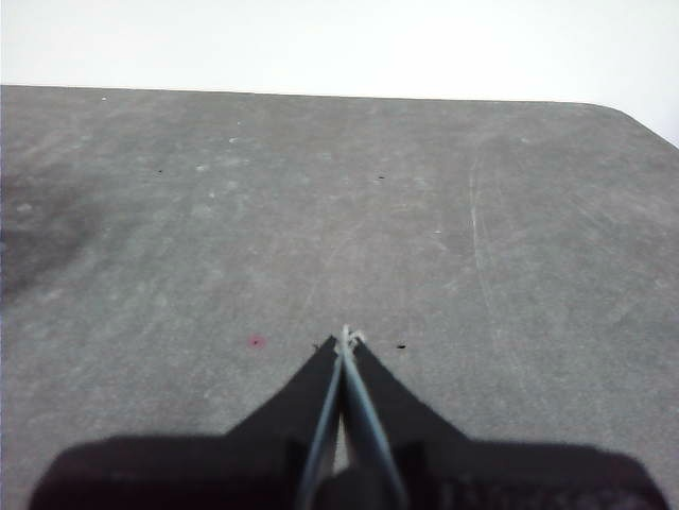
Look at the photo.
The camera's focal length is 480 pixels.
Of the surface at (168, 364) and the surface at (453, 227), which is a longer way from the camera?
The surface at (453, 227)
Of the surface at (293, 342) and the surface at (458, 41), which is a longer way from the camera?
The surface at (458, 41)
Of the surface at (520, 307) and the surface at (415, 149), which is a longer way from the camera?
The surface at (415, 149)
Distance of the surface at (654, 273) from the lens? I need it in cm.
36.7 centimetres
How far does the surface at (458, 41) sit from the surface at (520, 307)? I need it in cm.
48.8 centimetres
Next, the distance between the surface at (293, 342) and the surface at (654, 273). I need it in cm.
28.0 centimetres
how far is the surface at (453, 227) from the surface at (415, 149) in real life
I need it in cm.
17.8 centimetres
